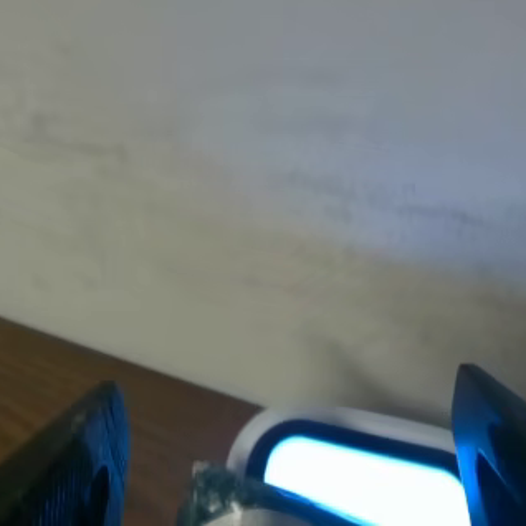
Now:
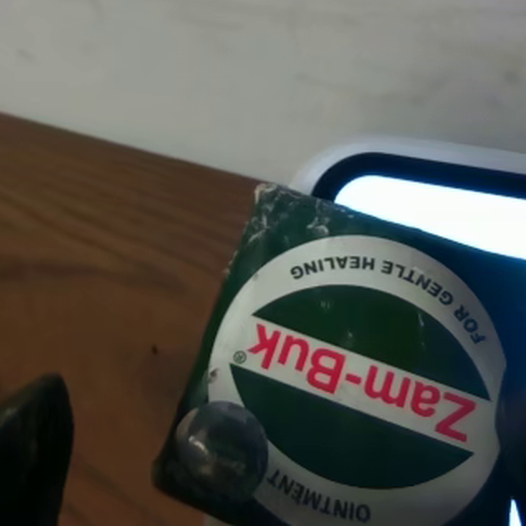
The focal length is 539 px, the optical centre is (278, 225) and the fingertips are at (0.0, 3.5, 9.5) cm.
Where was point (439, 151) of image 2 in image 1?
[353, 419]
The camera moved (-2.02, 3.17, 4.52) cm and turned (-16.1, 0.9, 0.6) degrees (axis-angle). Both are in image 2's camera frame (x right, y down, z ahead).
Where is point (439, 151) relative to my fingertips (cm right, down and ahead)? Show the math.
In image 1: (353, 419)
Lens distortion: small
With the camera's turn undone = (353, 419) rotated by (16.1, -0.9, -0.6) degrees = (341, 259)
Shift in y = 259 − 151 = 108 px
Pixels from centre = 259 − 225 = 34 px
Depth = (focal length × move down − pixels from centre × move ahead) / shift = (539 × 3.17 − 34 × 4.52) / 108 = (1708.63 − 153.68) / 108 = 1554.95 / 108 = 14.4 cm
Right of the camera = (x − centre x) × depth / focal length = (439 − 278) × 14.4 / 539 = 4.3 cm
Down from the camera = (y − centre y) × depth / focal length = (151 − 225) × 14.4 / 539 = -2.0 cm
From the fingertips = (right, down, depth) − fingertips = (4.3, -2.0, 14.4) − (0.0, 3.5, 9.5) = (4.3, -5.5, 4.9) cm
If I closed now, would that point be between the fingertips? no
